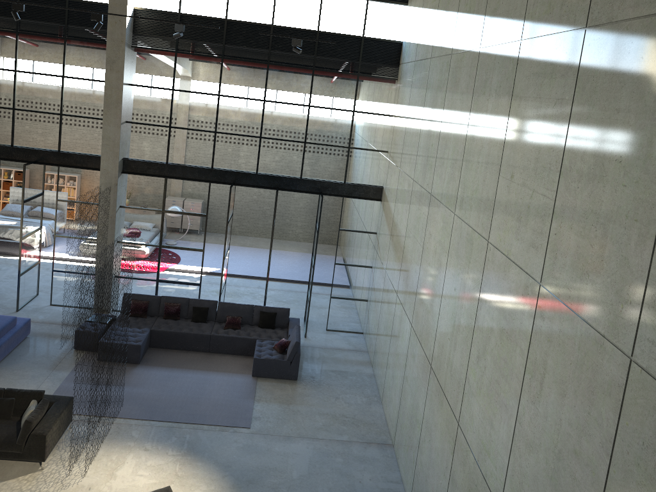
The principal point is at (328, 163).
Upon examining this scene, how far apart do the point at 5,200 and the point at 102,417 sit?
1417cm

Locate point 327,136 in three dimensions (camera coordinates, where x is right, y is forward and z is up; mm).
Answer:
(-23, 13632, 657)

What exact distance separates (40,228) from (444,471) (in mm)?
11305

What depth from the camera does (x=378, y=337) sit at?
1227cm

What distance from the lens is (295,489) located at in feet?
28.1

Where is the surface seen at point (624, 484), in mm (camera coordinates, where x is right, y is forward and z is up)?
(1917, 3637, -2075)

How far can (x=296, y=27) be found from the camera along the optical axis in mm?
13236

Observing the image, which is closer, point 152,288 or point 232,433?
point 232,433

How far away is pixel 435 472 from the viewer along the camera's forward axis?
24.4 ft

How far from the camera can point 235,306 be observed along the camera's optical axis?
13.1 metres

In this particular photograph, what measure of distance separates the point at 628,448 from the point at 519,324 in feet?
5.99

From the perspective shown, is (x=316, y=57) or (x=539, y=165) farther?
(x=316, y=57)

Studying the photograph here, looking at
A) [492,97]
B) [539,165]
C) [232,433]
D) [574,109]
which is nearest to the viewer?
[574,109]

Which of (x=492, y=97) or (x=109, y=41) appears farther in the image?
(x=109, y=41)

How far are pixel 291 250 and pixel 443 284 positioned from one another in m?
13.3

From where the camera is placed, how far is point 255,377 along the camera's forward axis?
11.6 metres

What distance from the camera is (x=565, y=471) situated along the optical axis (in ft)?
14.2

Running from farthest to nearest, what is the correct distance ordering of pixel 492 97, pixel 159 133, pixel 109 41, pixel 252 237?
pixel 252 237, pixel 159 133, pixel 109 41, pixel 492 97

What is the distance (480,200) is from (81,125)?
398 inches

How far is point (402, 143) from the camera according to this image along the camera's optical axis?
12.1 metres

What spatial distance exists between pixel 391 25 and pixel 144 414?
381 inches

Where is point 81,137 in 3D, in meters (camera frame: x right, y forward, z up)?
(-5.85, 13.32, 0.63)

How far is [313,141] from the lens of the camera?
13632 mm
